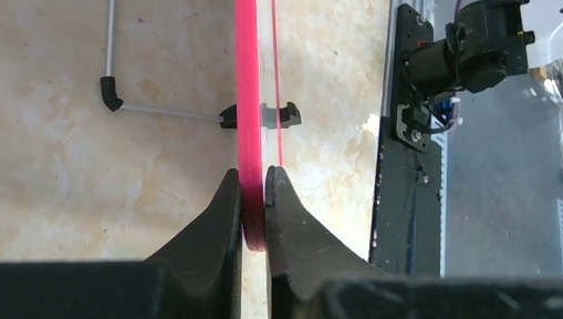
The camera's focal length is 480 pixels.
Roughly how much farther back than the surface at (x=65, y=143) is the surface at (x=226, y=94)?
4.0 inches

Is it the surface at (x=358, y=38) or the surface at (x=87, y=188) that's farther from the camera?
The surface at (x=358, y=38)

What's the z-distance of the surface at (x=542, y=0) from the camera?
19.3 inches

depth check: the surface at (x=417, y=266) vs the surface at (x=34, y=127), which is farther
The surface at (x=417, y=266)

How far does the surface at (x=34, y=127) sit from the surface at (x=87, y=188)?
2.1 inches

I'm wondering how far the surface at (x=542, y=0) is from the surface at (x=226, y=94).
13.5 inches

